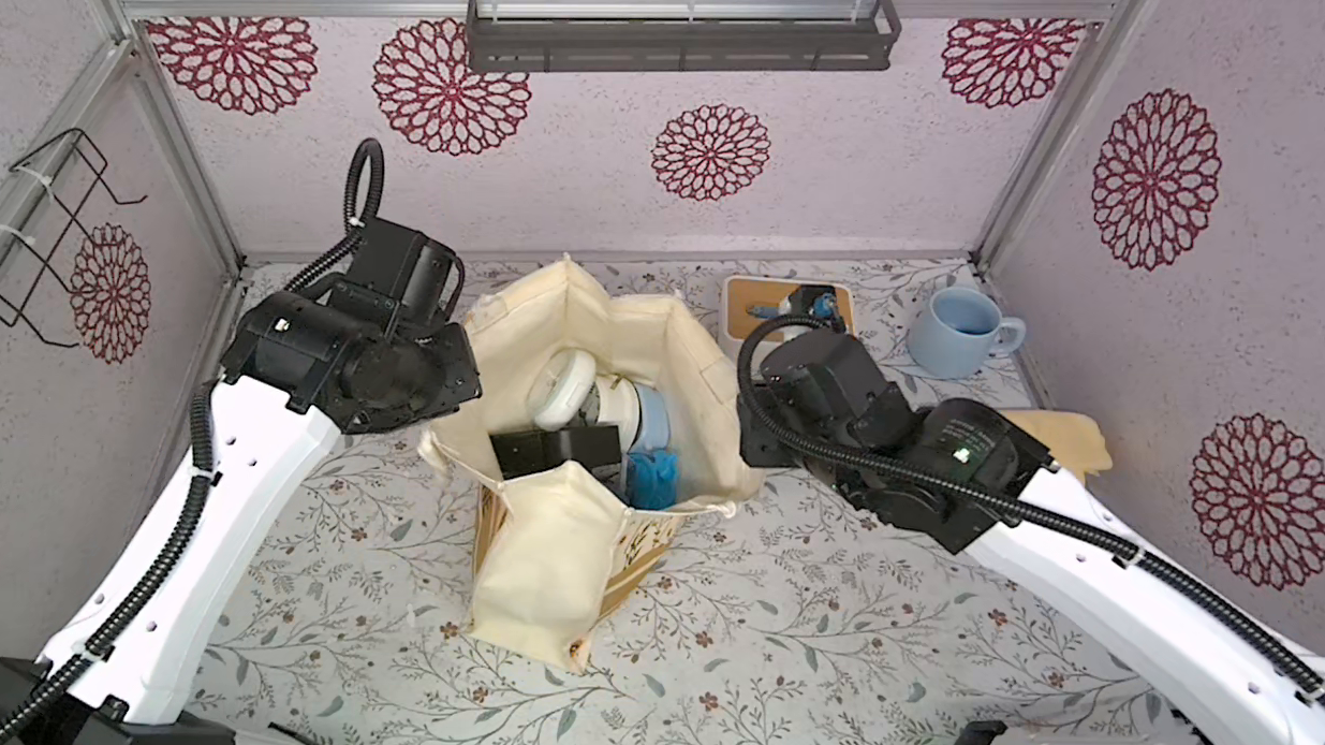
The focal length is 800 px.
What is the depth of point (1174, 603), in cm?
42.3
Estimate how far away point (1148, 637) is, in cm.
42.7
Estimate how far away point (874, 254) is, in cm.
124.7
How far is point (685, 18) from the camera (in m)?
0.944
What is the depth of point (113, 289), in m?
0.972
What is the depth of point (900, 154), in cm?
114.4
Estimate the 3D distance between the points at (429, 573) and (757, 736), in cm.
39.1
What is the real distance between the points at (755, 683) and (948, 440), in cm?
47.5
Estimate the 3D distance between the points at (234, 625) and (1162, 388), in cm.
109.0
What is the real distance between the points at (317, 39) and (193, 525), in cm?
75.4
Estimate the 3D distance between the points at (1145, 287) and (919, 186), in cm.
32.7
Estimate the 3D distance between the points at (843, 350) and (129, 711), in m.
0.440
